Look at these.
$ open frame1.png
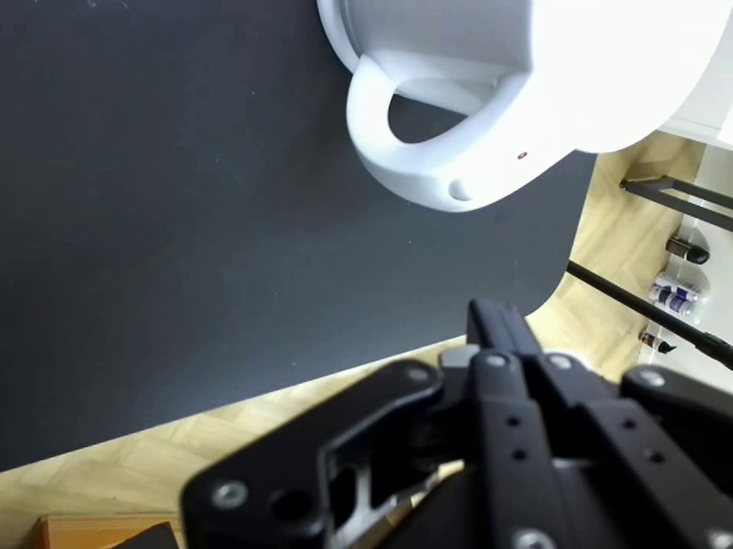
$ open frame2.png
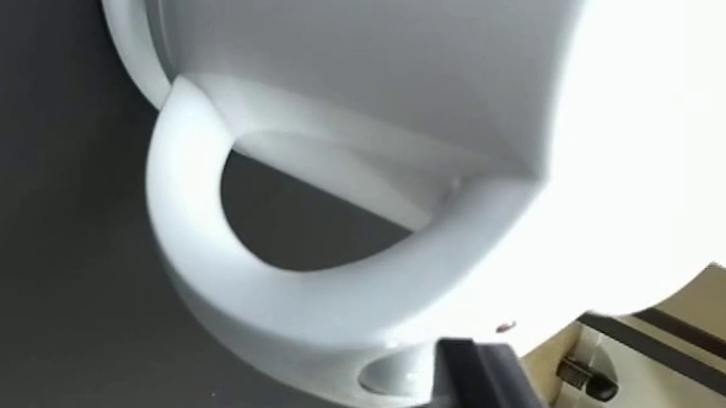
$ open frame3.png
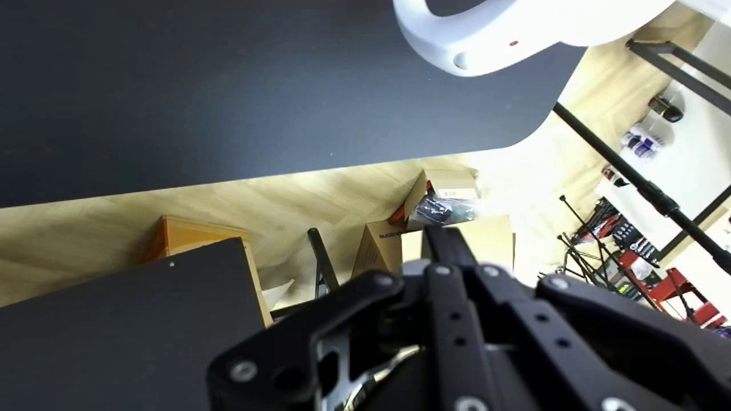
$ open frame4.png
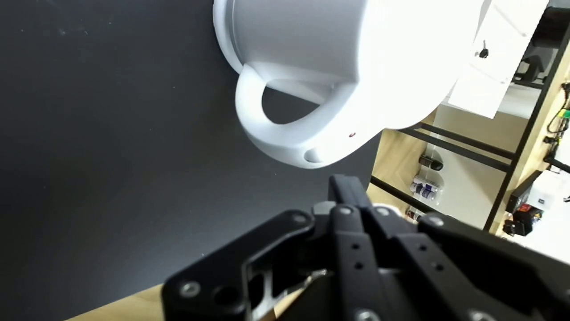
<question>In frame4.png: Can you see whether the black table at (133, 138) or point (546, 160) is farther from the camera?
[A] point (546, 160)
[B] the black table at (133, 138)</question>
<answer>A</answer>
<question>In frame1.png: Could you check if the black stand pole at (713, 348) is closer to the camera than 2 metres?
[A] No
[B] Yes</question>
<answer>B</answer>
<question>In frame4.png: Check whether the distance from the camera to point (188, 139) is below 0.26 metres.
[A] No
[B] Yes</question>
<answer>A</answer>
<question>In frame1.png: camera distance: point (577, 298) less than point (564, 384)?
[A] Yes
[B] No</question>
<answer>B</answer>
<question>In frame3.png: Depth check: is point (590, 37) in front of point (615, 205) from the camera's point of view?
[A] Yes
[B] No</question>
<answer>A</answer>
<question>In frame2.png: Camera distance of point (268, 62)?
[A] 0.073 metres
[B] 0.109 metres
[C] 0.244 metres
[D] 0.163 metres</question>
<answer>C</answer>
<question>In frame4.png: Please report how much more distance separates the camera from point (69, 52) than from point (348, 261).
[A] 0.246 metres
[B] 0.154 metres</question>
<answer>B</answer>
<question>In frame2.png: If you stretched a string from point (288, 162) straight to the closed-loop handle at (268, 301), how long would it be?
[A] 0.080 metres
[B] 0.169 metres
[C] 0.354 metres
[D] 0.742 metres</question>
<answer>A</answer>
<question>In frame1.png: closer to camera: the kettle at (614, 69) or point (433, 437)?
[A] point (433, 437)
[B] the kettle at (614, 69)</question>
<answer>A</answer>
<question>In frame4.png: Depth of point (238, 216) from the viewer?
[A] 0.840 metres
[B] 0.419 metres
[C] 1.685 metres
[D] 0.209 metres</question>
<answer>B</answer>
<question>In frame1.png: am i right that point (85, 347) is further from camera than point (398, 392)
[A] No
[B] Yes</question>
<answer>B</answer>
